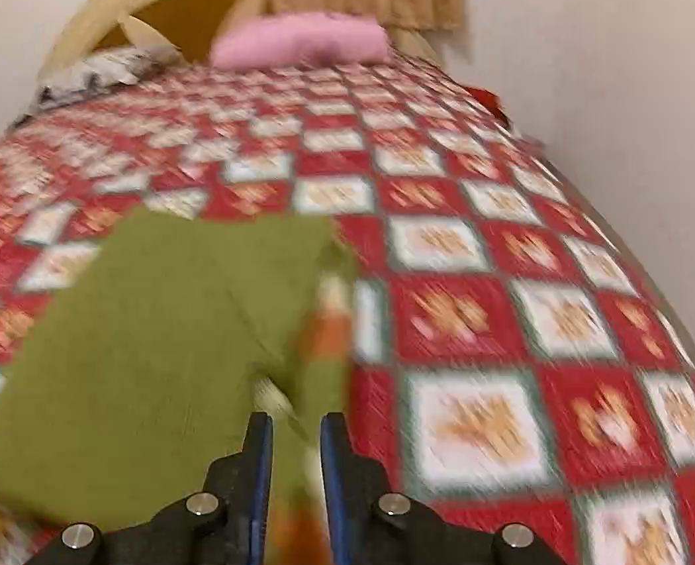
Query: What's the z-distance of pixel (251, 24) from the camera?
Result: 126.6 cm from the camera.
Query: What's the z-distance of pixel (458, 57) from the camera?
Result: 155.6 cm from the camera.
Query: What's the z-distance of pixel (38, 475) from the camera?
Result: 15.2 cm from the camera.
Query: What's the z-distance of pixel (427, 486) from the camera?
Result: 18.3 cm from the camera.
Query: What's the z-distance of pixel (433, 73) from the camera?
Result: 116.0 cm from the camera.
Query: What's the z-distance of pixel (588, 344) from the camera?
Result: 27.1 cm from the camera.
